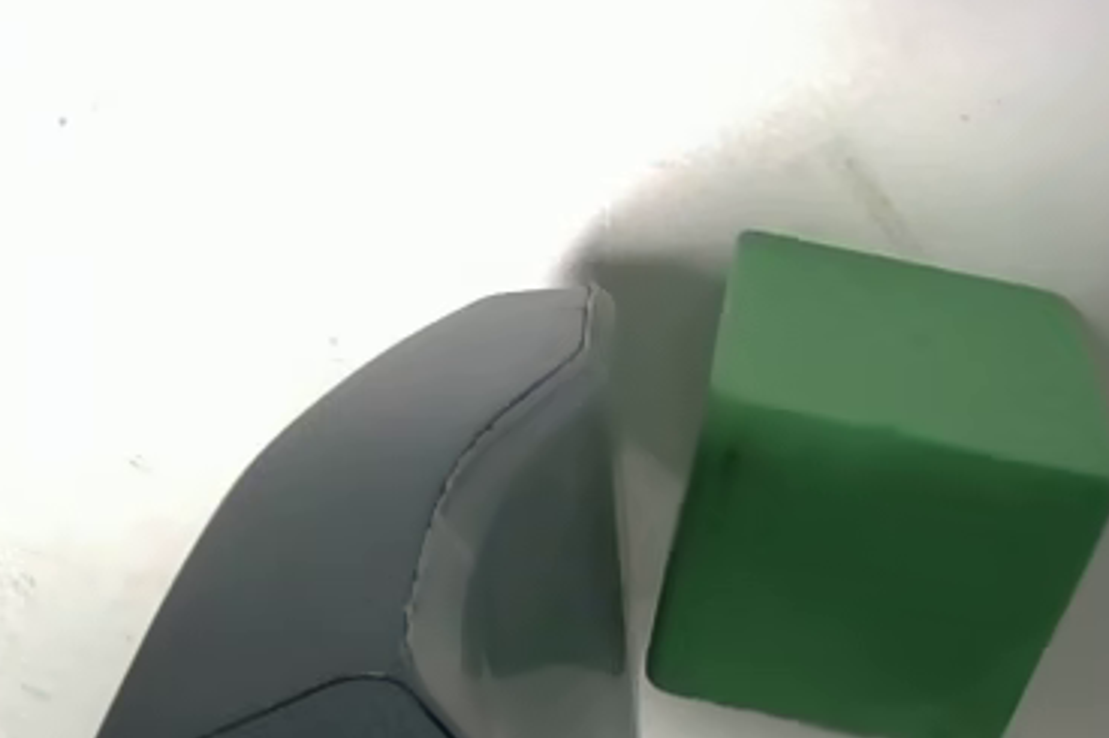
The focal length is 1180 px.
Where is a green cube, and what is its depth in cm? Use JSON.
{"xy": [902, 489], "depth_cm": 11.2}
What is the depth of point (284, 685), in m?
0.076
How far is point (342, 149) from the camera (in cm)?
14.7
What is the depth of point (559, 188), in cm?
14.5
